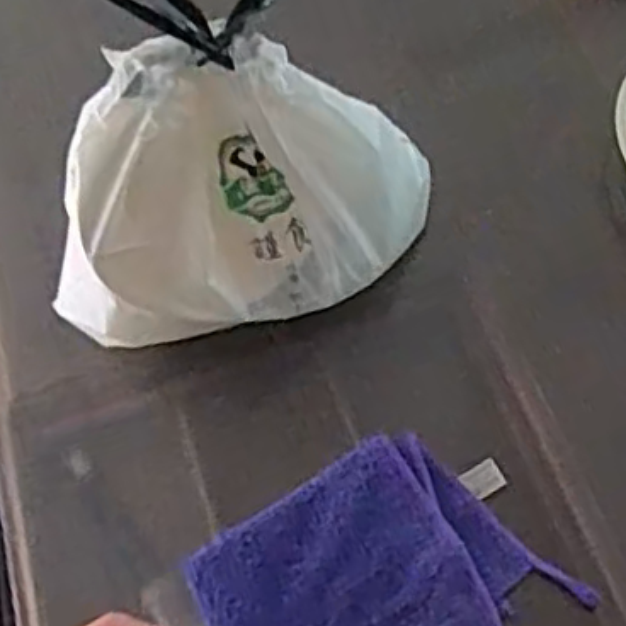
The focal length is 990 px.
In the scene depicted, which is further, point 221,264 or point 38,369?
point 38,369

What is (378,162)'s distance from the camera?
626 millimetres

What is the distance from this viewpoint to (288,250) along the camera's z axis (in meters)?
0.651

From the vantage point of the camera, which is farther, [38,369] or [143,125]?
[38,369]

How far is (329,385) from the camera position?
753 millimetres

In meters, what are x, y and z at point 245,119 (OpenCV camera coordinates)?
(-0.039, -0.116, 0.589)

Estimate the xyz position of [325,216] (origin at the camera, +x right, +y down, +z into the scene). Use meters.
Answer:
(0.009, -0.064, 0.649)

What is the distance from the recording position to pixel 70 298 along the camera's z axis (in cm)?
69.4

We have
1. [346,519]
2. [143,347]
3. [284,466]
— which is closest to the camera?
[346,519]

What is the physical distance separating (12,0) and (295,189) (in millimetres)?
443

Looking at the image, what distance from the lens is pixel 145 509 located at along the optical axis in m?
0.757

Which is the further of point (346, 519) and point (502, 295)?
point (502, 295)

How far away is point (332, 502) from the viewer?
0.622 metres

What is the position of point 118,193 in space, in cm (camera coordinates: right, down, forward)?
(-11.1, -7.1, 58.7)

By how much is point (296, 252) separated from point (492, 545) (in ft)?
0.729

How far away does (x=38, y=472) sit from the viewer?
723 mm

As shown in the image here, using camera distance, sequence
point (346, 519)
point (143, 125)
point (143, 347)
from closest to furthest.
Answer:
point (143, 125), point (346, 519), point (143, 347)

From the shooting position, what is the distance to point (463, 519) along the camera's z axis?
0.616 metres

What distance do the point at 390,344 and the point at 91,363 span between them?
0.709 feet

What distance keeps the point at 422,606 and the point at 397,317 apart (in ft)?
0.768

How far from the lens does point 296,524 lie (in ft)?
2.025

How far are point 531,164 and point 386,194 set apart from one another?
0.526 feet

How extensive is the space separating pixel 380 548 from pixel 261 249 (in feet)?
0.657
